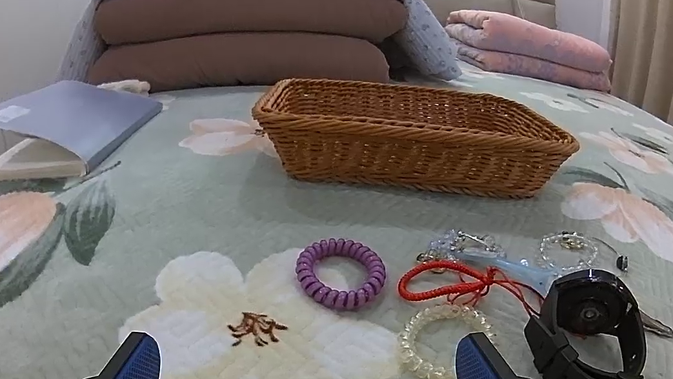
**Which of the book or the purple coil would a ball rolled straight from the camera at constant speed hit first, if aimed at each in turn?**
the purple coil

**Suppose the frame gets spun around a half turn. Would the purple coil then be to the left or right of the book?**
left

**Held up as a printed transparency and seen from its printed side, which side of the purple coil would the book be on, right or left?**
left

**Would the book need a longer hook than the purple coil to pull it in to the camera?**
yes

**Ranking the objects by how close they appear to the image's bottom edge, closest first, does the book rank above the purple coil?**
no

